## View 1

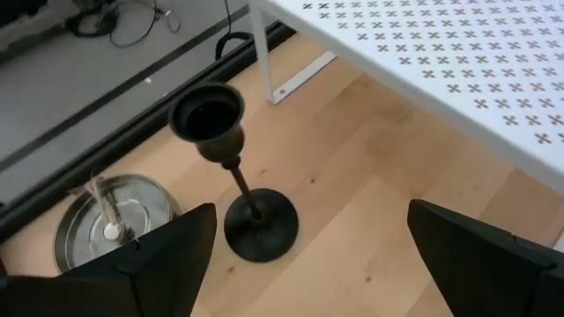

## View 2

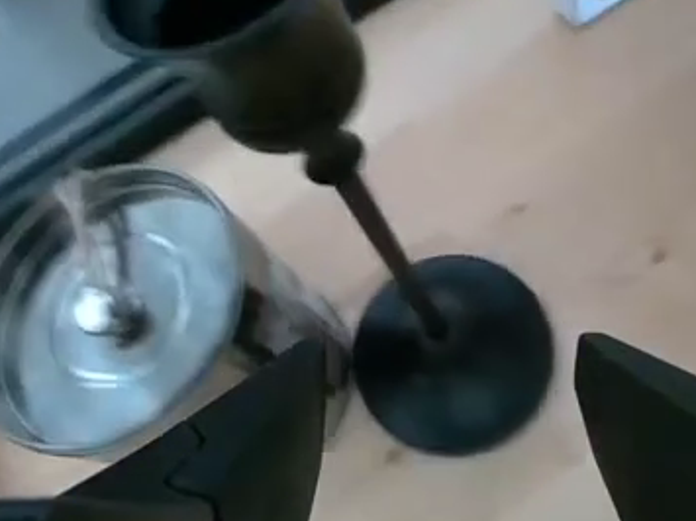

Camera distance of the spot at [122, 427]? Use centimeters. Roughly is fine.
About 15cm.
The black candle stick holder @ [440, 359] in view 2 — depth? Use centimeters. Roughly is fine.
21cm from the camera.
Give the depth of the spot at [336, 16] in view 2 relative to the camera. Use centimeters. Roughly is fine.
Around 10cm.
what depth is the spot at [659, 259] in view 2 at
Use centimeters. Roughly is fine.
About 21cm.
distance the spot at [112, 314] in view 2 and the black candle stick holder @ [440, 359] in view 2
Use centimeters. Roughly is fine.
Close to 11cm.
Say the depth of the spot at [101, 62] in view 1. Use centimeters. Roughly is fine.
Estimated at 164cm.
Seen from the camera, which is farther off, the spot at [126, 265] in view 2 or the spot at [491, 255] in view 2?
The spot at [491, 255] in view 2 is the farther one.
